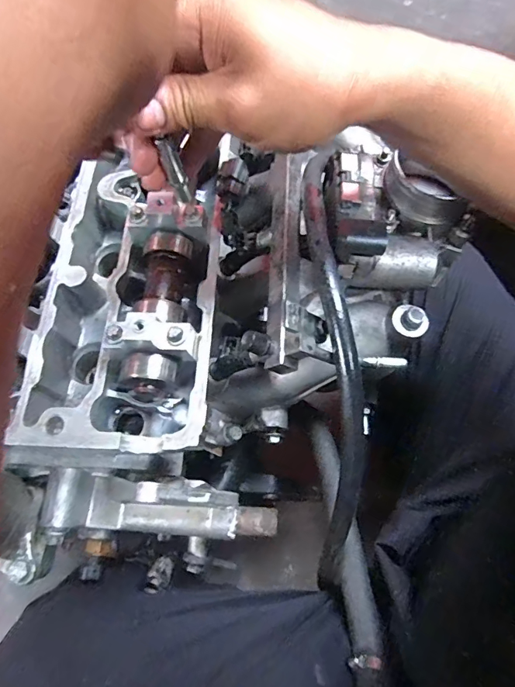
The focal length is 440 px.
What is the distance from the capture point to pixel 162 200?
11.84 inches

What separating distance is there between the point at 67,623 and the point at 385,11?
5.895 feet

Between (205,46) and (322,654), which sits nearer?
(205,46)

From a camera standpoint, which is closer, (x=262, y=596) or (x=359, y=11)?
(x=262, y=596)

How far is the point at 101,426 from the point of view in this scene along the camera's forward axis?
1.005ft

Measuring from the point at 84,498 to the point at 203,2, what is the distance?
0.324 meters

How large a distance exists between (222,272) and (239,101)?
0.592ft

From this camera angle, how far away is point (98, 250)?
14.81 inches

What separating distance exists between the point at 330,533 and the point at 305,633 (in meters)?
0.079

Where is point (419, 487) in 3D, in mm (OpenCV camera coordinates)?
(148, 132, 399)

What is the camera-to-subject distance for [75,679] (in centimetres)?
28.9

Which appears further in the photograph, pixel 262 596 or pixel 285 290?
pixel 262 596

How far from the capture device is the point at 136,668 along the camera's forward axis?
305mm

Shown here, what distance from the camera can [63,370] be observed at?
329 millimetres

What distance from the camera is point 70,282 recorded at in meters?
0.322

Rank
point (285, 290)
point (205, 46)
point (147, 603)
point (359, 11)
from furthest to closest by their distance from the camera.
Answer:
point (359, 11) → point (147, 603) → point (285, 290) → point (205, 46)

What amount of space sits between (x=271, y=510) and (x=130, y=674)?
0.144m

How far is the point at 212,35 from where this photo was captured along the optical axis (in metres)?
0.190

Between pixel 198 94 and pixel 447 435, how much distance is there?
36.1 cm

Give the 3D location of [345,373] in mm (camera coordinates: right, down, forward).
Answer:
(56, 19, 279)

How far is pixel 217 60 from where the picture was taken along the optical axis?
0.198 metres

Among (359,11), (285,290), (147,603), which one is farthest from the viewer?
(359,11)

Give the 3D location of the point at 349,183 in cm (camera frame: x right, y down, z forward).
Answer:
(6.5, -11.4, 31.0)
